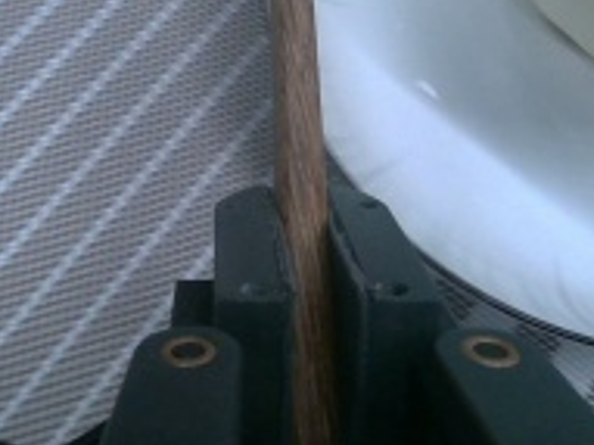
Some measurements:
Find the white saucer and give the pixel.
(446, 191)
